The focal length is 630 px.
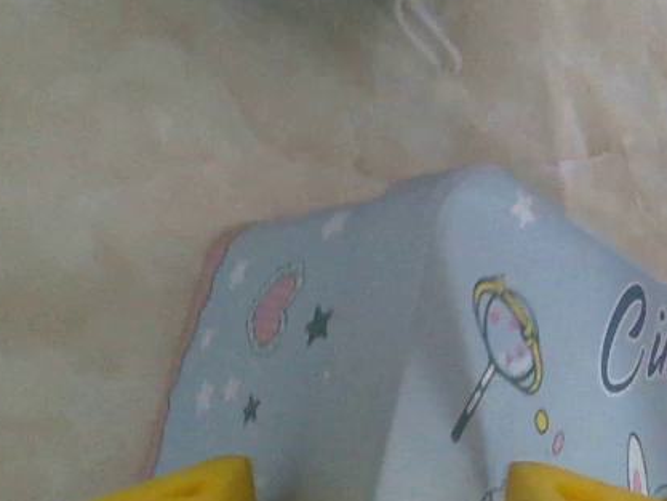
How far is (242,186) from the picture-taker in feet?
0.51

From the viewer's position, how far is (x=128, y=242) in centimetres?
13.9

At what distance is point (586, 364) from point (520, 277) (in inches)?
0.97

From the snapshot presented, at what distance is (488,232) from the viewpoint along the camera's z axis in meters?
0.10

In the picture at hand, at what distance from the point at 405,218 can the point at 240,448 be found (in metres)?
0.05

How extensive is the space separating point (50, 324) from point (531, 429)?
94mm

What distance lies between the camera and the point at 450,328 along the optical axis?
90mm

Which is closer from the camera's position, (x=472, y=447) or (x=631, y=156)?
(x=472, y=447)

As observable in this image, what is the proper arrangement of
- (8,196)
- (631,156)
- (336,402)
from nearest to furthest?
(336,402) < (8,196) < (631,156)

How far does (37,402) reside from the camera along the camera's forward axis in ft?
0.41

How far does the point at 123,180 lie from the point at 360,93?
0.07 metres

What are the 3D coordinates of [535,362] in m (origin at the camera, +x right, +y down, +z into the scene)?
(0.033, 0.019, 0.101)

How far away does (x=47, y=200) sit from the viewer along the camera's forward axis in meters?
0.13

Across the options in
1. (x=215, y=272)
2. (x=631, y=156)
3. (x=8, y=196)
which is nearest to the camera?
(x=8, y=196)

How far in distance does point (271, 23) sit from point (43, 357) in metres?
0.10

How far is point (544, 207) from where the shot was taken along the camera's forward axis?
10.5cm

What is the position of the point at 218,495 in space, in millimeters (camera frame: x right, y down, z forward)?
(-14, 30, 77)

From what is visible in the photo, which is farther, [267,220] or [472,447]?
[267,220]

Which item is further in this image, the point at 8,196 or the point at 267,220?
the point at 267,220

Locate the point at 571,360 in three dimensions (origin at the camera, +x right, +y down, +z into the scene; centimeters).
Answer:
(4.2, 2.0, 10.8)

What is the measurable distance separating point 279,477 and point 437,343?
32mm

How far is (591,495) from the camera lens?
3.00 inches

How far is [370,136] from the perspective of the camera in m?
0.18
